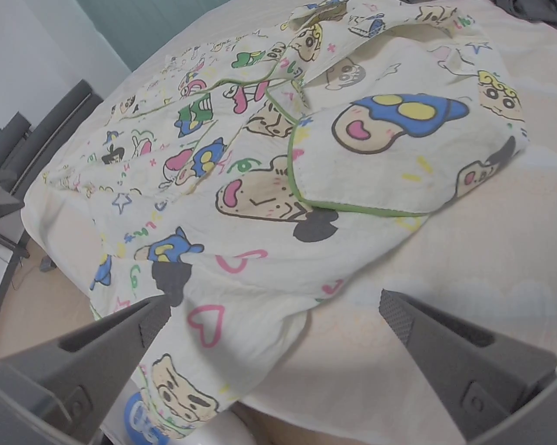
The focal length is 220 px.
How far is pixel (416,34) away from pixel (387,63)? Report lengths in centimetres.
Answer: 5.7 cm
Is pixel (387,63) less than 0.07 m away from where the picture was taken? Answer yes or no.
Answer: no
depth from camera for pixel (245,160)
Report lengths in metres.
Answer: 0.133 m
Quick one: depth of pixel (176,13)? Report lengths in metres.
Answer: 1.177 m
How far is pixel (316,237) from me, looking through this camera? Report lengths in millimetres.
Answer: 95 mm
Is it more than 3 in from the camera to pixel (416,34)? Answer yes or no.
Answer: yes
